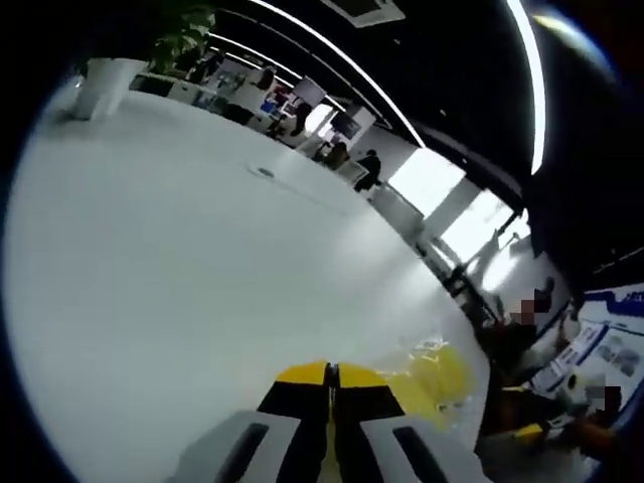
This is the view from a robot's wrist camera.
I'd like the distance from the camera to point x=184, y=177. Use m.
about 0.207 m
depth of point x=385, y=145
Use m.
about 5.357 m
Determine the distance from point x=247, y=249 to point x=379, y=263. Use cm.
about 29.5 cm
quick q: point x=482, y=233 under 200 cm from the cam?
no
